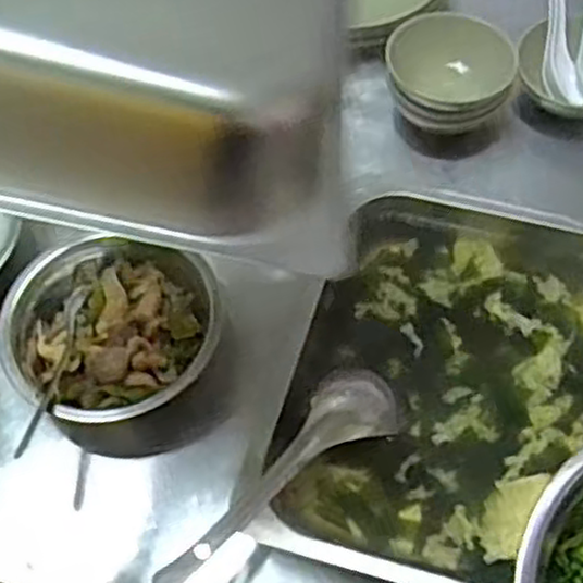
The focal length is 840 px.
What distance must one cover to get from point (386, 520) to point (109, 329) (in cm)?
26.4

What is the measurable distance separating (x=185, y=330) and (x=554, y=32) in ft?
1.47

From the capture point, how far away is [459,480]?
61.4cm

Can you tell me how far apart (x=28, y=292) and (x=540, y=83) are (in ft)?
1.65

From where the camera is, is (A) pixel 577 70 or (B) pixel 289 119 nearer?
(B) pixel 289 119

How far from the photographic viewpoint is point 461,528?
0.60 meters

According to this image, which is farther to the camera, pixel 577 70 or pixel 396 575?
pixel 577 70

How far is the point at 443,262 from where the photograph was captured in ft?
2.33

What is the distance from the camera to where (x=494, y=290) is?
2.277 ft

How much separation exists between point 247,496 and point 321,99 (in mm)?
304

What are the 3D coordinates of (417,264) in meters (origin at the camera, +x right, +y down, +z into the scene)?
(0.108, -0.022, 0.714)

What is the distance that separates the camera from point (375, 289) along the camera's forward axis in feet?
2.28

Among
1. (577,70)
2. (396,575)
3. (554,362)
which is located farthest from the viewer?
(577,70)

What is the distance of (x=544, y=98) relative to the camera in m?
0.79

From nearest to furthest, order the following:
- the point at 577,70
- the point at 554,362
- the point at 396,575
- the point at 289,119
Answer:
1. the point at 289,119
2. the point at 396,575
3. the point at 554,362
4. the point at 577,70

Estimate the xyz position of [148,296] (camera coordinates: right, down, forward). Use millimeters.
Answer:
(-116, 4, 686)

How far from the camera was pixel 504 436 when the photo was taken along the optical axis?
62.8 cm

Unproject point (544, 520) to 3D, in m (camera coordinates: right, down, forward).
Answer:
(0.102, 0.092, 0.331)

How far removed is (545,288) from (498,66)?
0.22 m

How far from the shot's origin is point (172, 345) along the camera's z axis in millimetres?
684

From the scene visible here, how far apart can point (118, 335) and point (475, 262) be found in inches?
11.87

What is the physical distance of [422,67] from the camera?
0.80 meters
